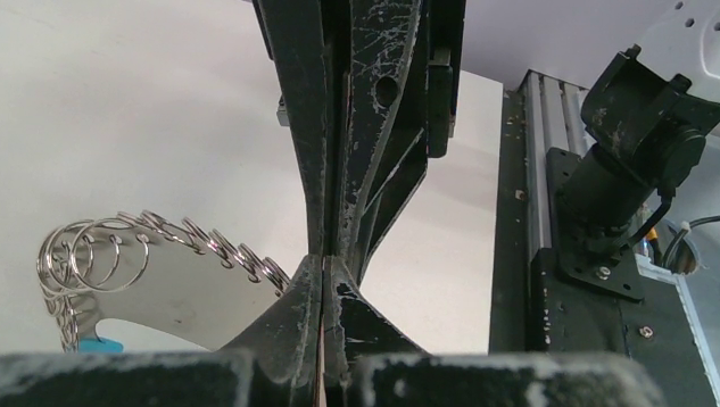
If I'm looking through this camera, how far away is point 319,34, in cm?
14.9 centimetres
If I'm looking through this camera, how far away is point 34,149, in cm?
37.4 centimetres
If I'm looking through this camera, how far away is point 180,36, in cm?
56.7 centimetres
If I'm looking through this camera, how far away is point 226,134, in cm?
44.8 centimetres
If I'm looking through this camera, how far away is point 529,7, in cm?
67.0 centimetres
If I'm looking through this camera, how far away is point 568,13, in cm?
66.6 centimetres
